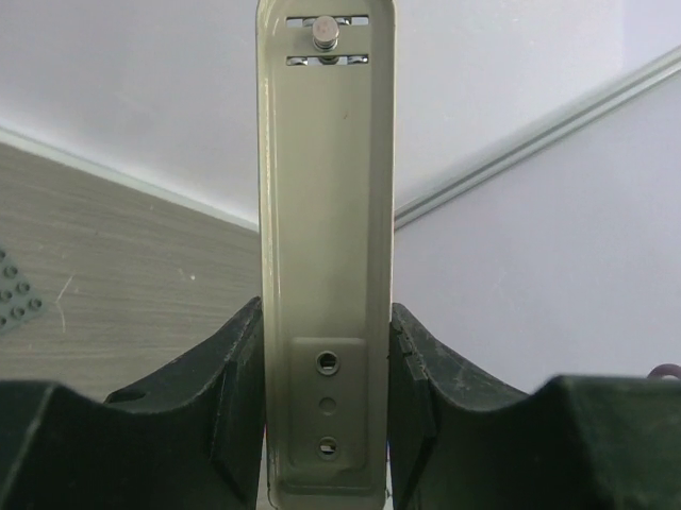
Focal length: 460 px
Operator: Range to pixel (x=53, y=258)?
Robot: 40.8 centimeters
Operator: Please report the distance between the lens and pixel (x=367, y=285).
Robot: 12.3 centimeters
Operator: How much depth separates pixel (x=384, y=413) from pixel (x=397, y=269)?
Robot: 76.6 centimeters
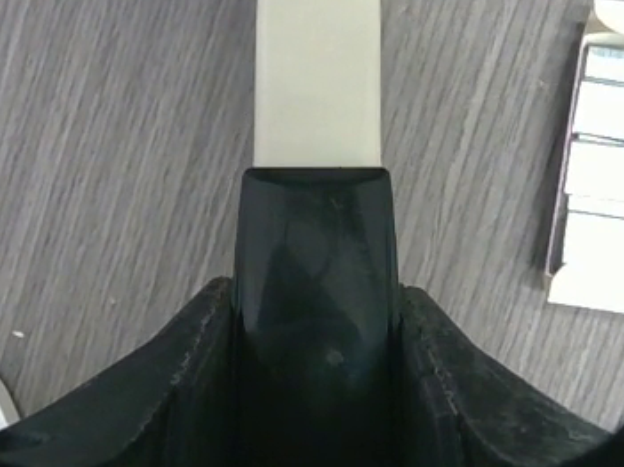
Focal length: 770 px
Operator: Range to pixel (x=198, y=309)?
Robot: 12.7 centimeters
Operator: Please report the distance between the lens and pixel (x=617, y=174).
Robot: 16.7 centimeters
Operator: How much depth separates pixel (x=189, y=437) from pixel (x=432, y=260)?
Robot: 8.9 centimeters
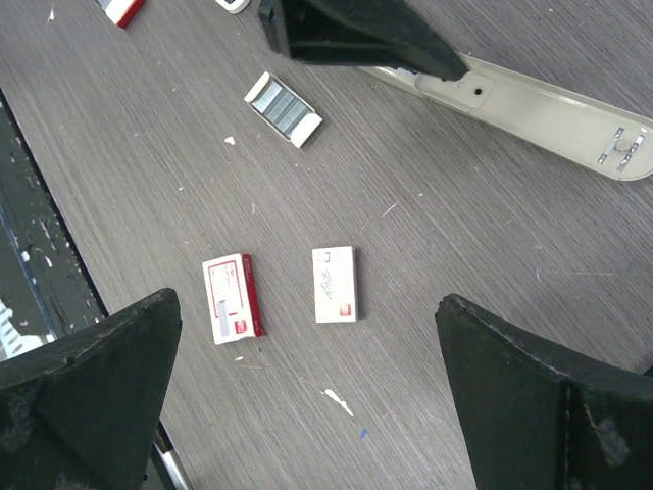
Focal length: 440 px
Operator: Range to pixel (x=479, y=276)?
Robot: 30.6 centimeters
Operator: Please report the distance between the lens and pixel (x=630, y=55).
Robot: 28.9 centimeters
Operator: How much depth separates pixel (x=462, y=415) from pixel (x=105, y=248)?
Robot: 29.0 centimeters
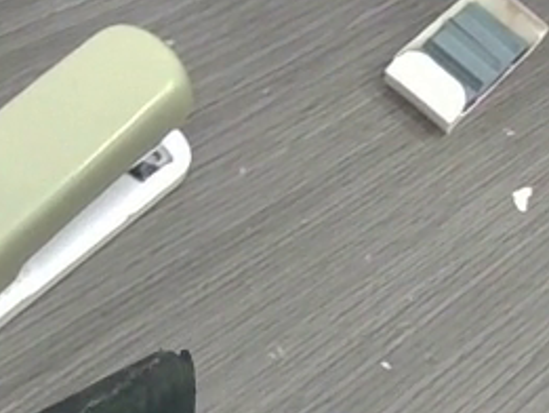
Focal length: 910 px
Operator: Range to pixel (x=11, y=405)?
Robot: 25.9 centimeters
Operator: Please report the distance between the lens and pixel (x=348, y=203).
Robot: 30.4 centimeters
